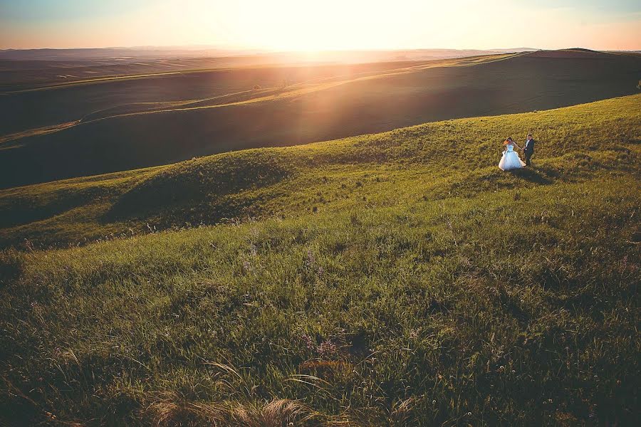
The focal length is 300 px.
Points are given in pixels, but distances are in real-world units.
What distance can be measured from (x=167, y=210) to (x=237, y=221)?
14580 mm

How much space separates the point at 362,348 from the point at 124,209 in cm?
2891

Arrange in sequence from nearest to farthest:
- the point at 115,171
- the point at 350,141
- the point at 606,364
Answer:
the point at 606,364, the point at 350,141, the point at 115,171

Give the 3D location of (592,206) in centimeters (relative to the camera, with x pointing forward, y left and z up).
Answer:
(948, -851, 21)

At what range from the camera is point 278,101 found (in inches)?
2448

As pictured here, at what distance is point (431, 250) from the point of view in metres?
7.47

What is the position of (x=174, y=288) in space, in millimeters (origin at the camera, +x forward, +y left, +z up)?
(6500, 3132, -1608)

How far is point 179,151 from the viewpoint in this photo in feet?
174

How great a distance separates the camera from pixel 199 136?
5591cm

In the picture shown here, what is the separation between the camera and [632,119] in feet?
81.8

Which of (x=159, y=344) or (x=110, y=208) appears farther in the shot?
(x=110, y=208)

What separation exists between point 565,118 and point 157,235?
122 ft

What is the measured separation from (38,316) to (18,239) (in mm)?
26693

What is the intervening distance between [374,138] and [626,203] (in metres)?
26.4

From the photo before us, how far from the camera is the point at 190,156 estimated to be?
5066 cm

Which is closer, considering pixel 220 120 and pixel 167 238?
pixel 167 238

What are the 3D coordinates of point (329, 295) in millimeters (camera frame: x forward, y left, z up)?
(5820, -171, -1576)

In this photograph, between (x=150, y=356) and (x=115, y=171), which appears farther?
(x=115, y=171)

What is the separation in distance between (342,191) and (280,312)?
17.7 m

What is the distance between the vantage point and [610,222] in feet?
26.9

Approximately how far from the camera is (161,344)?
16.0ft

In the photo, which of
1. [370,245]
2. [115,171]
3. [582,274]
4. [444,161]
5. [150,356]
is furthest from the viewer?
[115,171]

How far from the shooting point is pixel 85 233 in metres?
24.2
